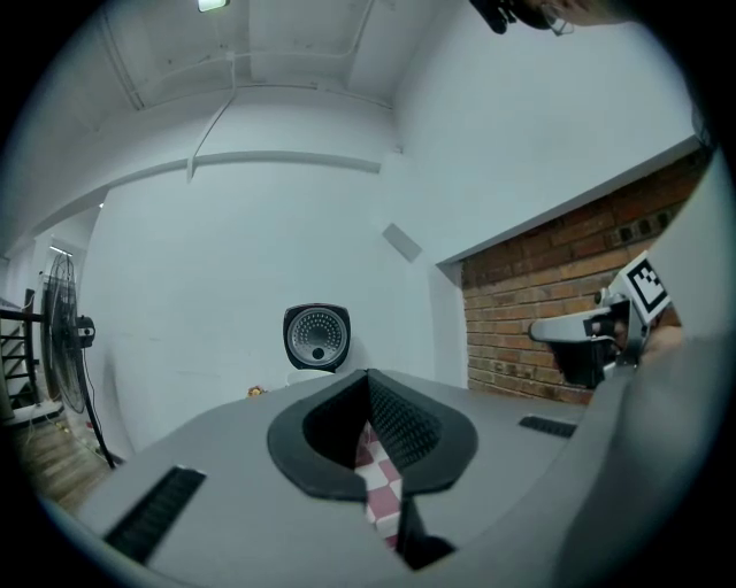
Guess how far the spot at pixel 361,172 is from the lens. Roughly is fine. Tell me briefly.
From where the picture was taken, the spot at pixel 361,172 is about 101 centimeters away.
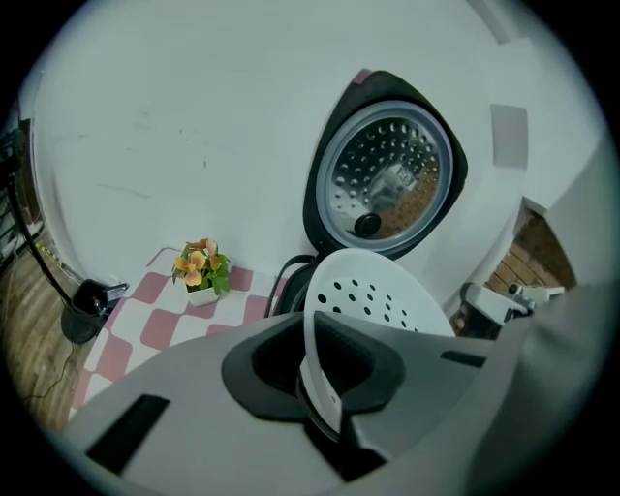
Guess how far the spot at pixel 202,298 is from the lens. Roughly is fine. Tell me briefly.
From where the picture was taken, the spot at pixel 202,298 is about 25 centimeters away.
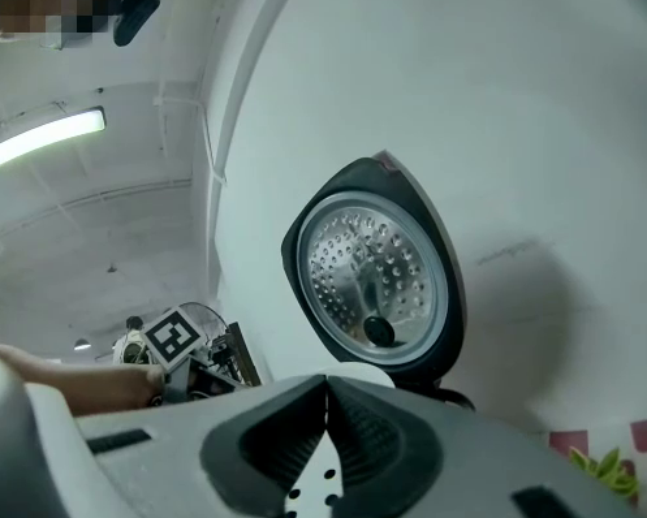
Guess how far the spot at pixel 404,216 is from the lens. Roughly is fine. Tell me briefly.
From where the picture was taken, the spot at pixel 404,216 is about 17 centimeters away.
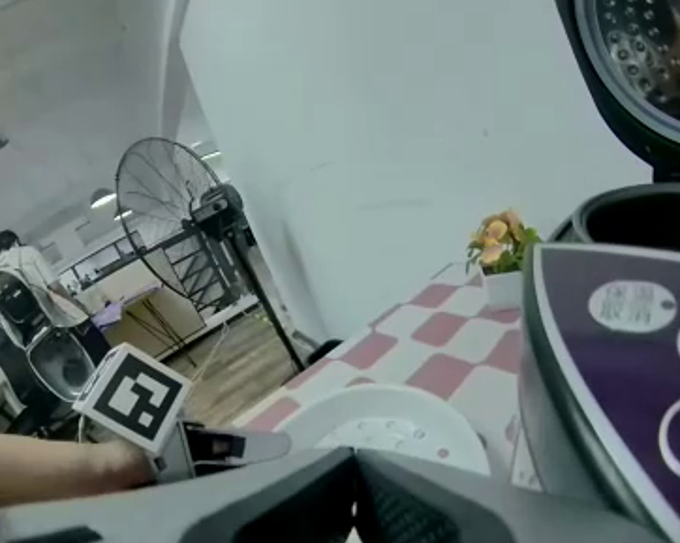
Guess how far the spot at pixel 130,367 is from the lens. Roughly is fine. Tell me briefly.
From where the picture was taken, the spot at pixel 130,367 is about 19 centimeters away.
